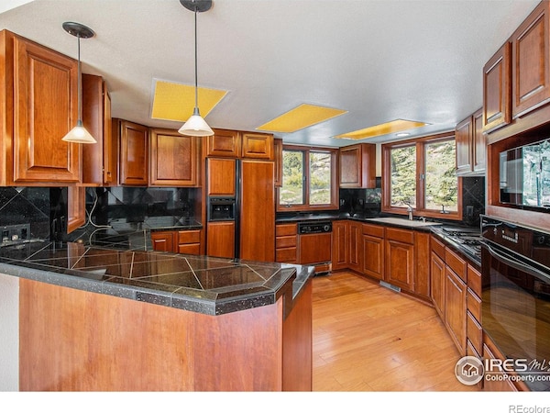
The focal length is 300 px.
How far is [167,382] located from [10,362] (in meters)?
1.04

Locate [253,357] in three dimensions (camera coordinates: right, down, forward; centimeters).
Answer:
(-8, 54, 108)

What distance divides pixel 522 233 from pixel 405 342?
1679 mm

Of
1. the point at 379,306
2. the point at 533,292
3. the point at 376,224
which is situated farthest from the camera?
the point at 376,224

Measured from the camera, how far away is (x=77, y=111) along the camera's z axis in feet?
5.77

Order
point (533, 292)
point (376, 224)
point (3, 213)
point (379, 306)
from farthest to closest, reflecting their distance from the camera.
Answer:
point (376, 224), point (379, 306), point (3, 213), point (533, 292)

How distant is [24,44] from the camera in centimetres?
147

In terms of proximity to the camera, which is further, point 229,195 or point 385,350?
point 229,195

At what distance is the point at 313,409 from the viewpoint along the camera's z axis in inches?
39.4

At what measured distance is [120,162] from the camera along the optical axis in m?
3.28

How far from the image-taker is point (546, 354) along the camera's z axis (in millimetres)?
1132

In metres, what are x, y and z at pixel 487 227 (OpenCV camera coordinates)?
(1.18, 0.11, 1.66)

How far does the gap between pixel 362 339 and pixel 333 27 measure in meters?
2.38

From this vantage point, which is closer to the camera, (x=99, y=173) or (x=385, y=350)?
(x=99, y=173)

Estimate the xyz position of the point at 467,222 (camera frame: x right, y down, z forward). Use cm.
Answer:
(224, 19, 348)

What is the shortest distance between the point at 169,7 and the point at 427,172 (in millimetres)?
3797

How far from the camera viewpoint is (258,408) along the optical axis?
1026mm

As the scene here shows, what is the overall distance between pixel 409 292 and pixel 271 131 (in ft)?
8.51

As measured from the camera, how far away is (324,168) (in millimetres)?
5096

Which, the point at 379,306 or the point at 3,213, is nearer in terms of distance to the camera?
the point at 3,213

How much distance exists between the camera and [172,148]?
3.67 metres

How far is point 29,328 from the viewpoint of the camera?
1.48 meters

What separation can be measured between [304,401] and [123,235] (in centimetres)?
221
